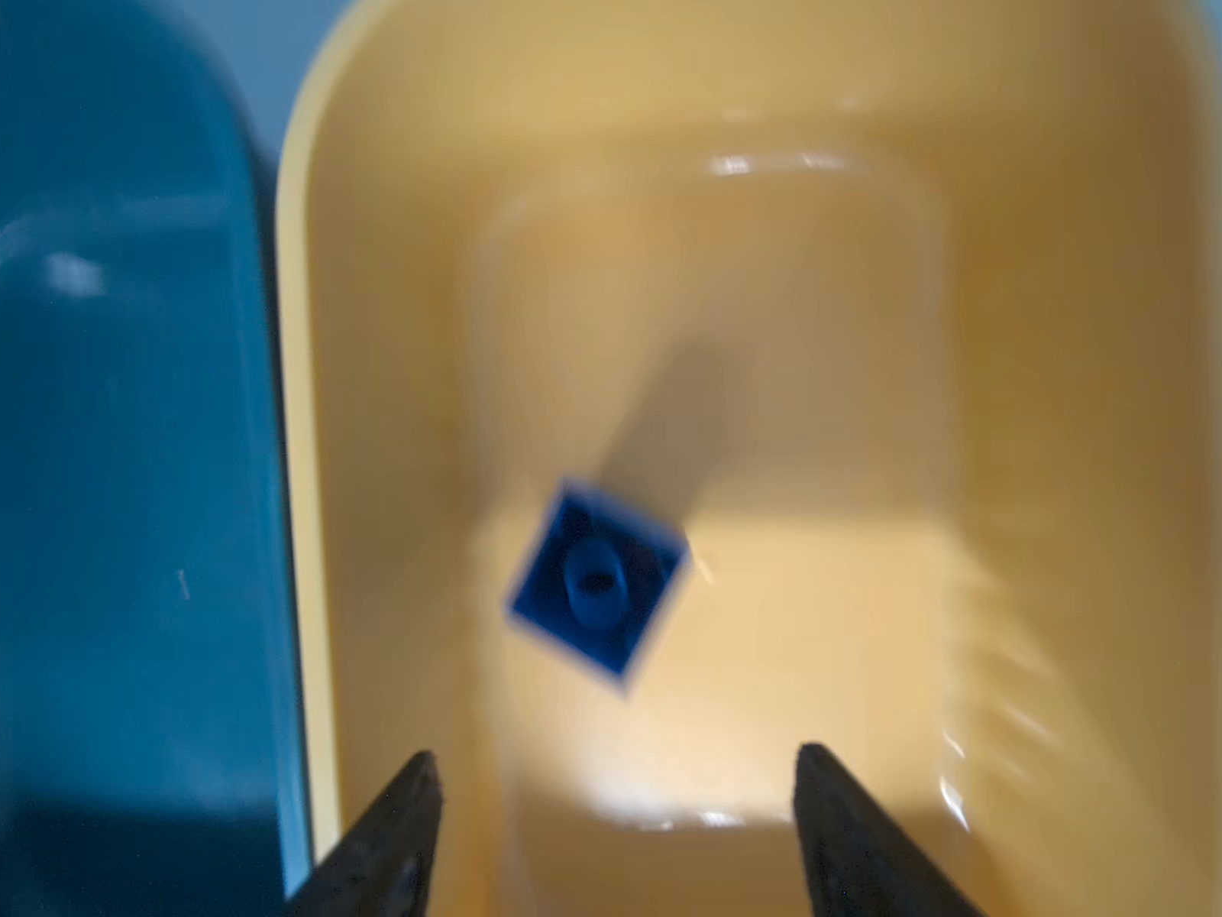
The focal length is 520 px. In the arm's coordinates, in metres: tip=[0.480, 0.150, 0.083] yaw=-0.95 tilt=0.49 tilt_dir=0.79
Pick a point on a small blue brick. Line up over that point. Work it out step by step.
Small blue brick: pixel (596, 584)
Going straight down, the gripper lands at: (624, 662)
Offset right in the image ≈ -0.003 m
Offset up in the image ≈ 0.028 m
Image right, in the arm's axes = (cos(yaw), sin(yaw)) = (cos(-0.95), sin(-0.95)) = (0.582, -0.813)
Image up, in the arm's axes = (-sin(yaw), cos(yaw)) = (0.813, 0.582)
Move = offset right × image right + offset up × image up = -0.003 × (0.582, -0.813) + 0.028 × (0.813, 0.582) = (0.021, 0.019) m
New position = tip + move = (0.480, 0.150) + (0.021, 0.019) = (0.501, 0.169) m
Length of the move = √(0.021² + 0.019²) = 0.028 m
Lined up to begin with (within 0.02 m)? 0.028 ≥ 0.02, so no
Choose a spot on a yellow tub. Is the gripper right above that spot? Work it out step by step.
Yellow tub: pixel (898, 397)
Going straight down, the gripper lands at: (624, 662)
Offset right in the image ≈ 0.078 m
Offset up in the image ≈ 0.072 m
Image right, in the arm's axes = (cos(yaw), sin(yaw)) = (cos(-0.95), sin(-0.95)) = (0.582, -0.813)
Image up, in the arm's axes = (-sin(yaw), cos(yaw)) = (0.813, 0.582)
Move = offset right × image right + offset up × image up = 0.078 × (0.582, -0.813) + 0.072 × (0.813, 0.582) = (0.104, -0.022) m
New position = tip + move = (0.480, 0.150) + (0.104, -0.022) = (0.584, 0.128) m
Length of the move = √(0.104² + (-0.022)²) = 0.106 m
Lined up (within 0.02 m)? 0.106 ≥ 0.02, so no
